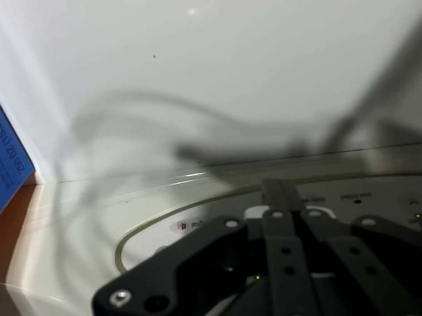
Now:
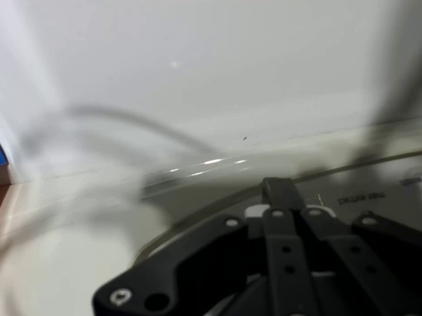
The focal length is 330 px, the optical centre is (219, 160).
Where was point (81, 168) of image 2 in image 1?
[86, 176]
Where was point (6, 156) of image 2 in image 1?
[34, 166]
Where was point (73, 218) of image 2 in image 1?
[80, 212]
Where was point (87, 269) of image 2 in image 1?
[90, 247]
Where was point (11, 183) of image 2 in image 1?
[37, 184]
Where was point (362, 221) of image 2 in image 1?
on the gripper
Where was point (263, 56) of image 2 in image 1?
[212, 111]
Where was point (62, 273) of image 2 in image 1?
[73, 248]
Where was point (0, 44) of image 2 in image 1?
[33, 96]
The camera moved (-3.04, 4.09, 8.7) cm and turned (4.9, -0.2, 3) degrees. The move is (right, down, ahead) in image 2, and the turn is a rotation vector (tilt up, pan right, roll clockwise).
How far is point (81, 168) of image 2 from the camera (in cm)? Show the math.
Same point in image 1: (86, 176)
Lens distortion: small
Corrected for the turn = (86, 176) rotated by (-4.9, 0.2, -3) degrees = (88, 211)
Shift in y = 211 − 168 = 43 px
Pixels from centre = 211 − 160 = 51 px
Depth = (focal length × move down − pixels from centre × move ahead) / shift = (330 × 4.09 − 51 × 8.7) / 43 = (1349.7 − 443.7) / 43 = 906 / 43 = 21.1 cm
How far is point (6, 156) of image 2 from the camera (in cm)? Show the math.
Same point in image 1: (34, 166)
Lens distortion: small
Corrected for the turn = (34, 166) rotated by (-4.9, 0.2, -3) degrees = (36, 204)
Shift in y = 204 − 156 = 48 px
Pixels from centre = 204 − 160 = 44 px
Depth = (focal length × move down − pixels from centre × move ahead) / shift = (330 × 4.09 − 44 × 8.7) / 48 = (1349.7 − 382.8) / 48 = 966.9 / 48 = 20.1 cm
